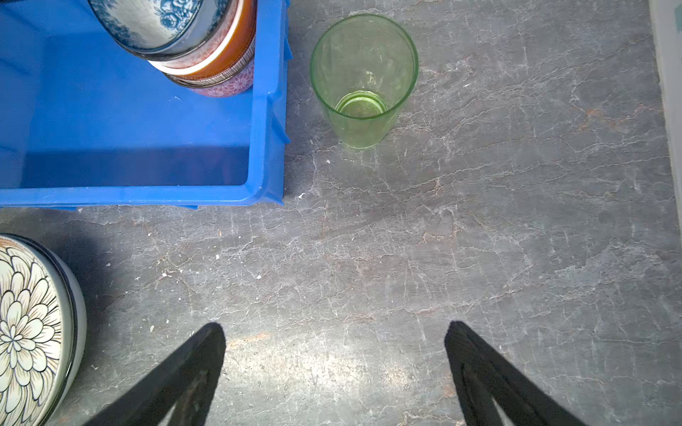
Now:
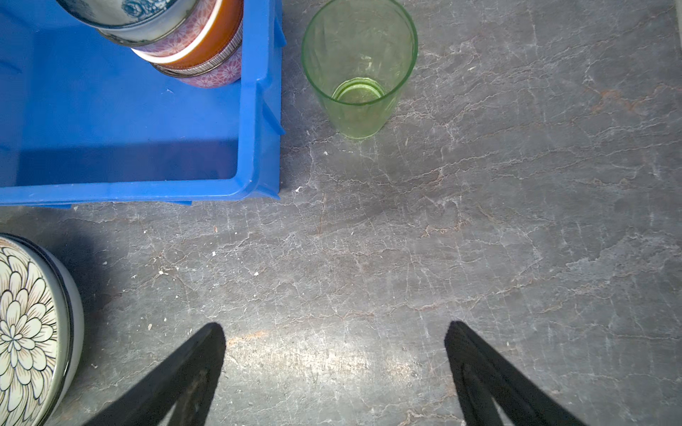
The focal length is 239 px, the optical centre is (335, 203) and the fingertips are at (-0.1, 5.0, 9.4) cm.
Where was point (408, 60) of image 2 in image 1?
[409, 77]
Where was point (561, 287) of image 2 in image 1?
[550, 293]
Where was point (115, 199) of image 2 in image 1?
[127, 202]
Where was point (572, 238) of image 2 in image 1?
[560, 246]
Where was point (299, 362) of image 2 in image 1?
[300, 364]
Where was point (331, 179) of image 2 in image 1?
[333, 187]
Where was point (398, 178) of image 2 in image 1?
[397, 187]
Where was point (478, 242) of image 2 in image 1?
[473, 250]
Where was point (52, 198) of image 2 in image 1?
[66, 200]
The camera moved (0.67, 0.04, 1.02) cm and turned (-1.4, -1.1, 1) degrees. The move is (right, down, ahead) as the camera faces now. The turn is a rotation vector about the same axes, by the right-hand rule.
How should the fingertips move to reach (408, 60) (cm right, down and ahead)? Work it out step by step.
Same point in image 1: (409, 77)
Lens distortion: small
Corrected for the turn = (409, 77) rotated by (1.4, 1.1, -1) degrees = (413, 67)
Disparity in y = 67 - 60 = 7 px, too small to triangulate
Depth by eye ≈ 17.2 cm
Right of the camera ≈ 5.3 cm
Down from the camera ≈ -9.7 cm
From the fingertips = (right, down, depth) - fingertips = (5.3, -9.7, 17.2) - (-0.1, 5.0, 9.4) = (5.4, -14.7, 7.8) cm
Would the fingertips close on that exact spot? no
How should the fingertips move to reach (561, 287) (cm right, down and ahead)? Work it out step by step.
Same point in image 1: (550, 293)
Lens distortion: small
Corrected for the turn = (550, 293) rotated by (1.4, 1.1, -1) degrees = (558, 284)
Disparity in x = 558 - 561 = -3 px, too small to triangulate
Depth by eye ≈ 22.1 cm
Right of the camera ≈ 20.9 cm
Down from the camera ≈ 7.3 cm
From the fingertips = (right, down, depth) - fingertips = (20.9, 7.3, 22.1) - (-0.1, 5.0, 9.4) = (21.0, 2.3, 12.7) cm
Would the fingertips close on that exact spot? no
